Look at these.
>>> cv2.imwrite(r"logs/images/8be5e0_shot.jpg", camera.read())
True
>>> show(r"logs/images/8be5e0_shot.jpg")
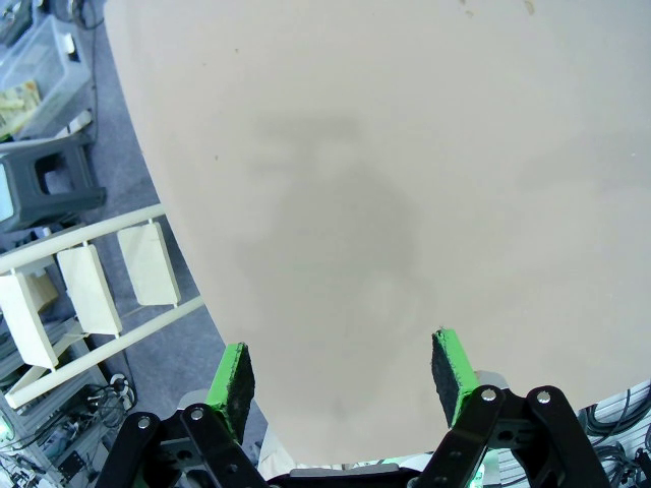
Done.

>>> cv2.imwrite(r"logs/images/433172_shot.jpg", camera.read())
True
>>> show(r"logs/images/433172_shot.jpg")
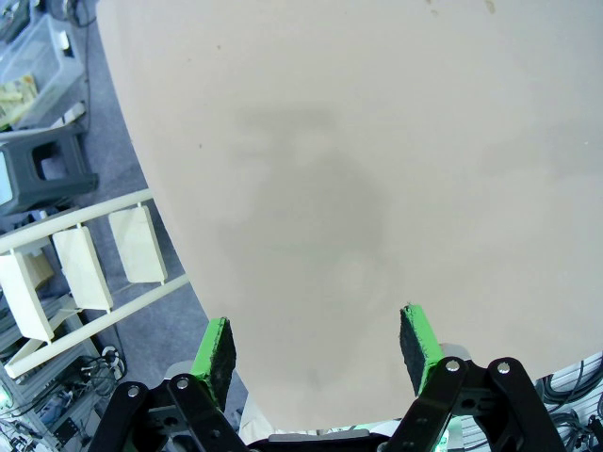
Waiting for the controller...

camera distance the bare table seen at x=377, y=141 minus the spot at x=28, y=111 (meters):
-0.965
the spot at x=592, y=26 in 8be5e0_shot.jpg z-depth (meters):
0.205
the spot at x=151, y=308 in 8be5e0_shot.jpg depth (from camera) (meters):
1.418
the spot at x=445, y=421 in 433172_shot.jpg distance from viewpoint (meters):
0.076
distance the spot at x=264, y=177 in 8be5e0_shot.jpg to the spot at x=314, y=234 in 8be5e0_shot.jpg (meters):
0.065
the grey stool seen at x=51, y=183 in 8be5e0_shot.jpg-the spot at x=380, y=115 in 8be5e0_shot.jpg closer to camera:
spot at x=380, y=115 in 8be5e0_shot.jpg
